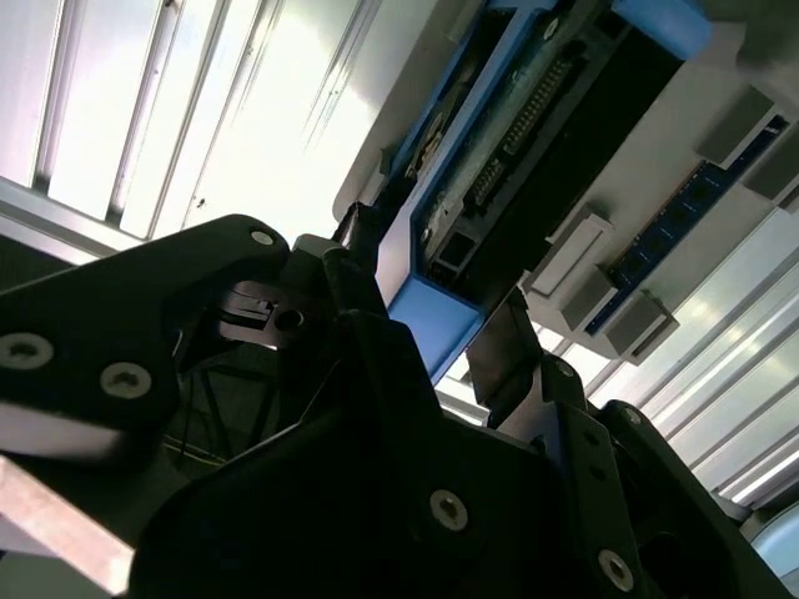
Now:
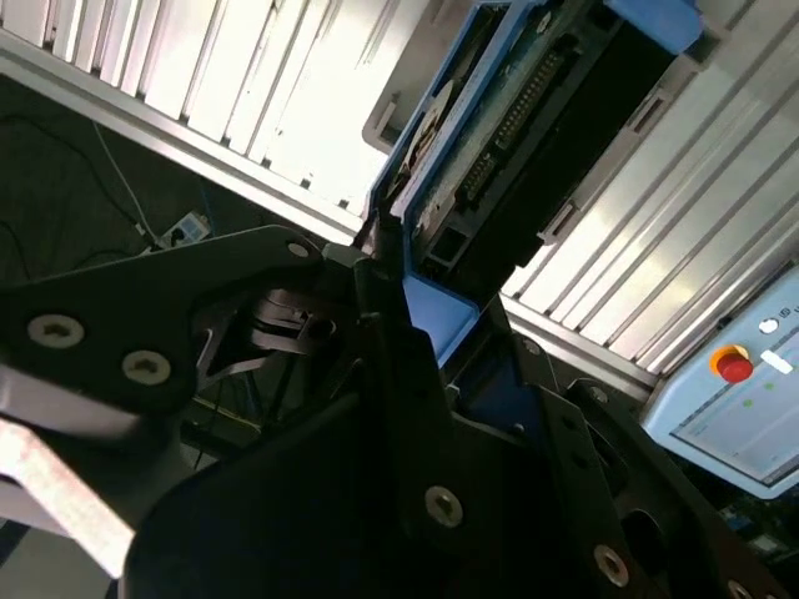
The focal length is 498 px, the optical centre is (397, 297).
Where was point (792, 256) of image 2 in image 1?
out of view
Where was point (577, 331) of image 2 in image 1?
hidden
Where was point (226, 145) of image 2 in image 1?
[116, 223]
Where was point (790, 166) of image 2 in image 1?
out of view
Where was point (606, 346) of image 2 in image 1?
hidden
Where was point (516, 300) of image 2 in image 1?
hidden
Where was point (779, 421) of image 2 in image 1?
out of view
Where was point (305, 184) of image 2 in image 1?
hidden
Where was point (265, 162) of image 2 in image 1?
hidden
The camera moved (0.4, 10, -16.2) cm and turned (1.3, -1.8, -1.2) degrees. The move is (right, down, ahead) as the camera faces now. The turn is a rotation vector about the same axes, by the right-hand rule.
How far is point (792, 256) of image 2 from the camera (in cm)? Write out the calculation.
Same point in image 1: out of view, so can't triangulate
Estimated depth: about 47.5 cm
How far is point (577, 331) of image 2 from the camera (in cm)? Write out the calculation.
Same point in image 1: hidden, so can't triangulate
Estimated depth: about 53.2 cm
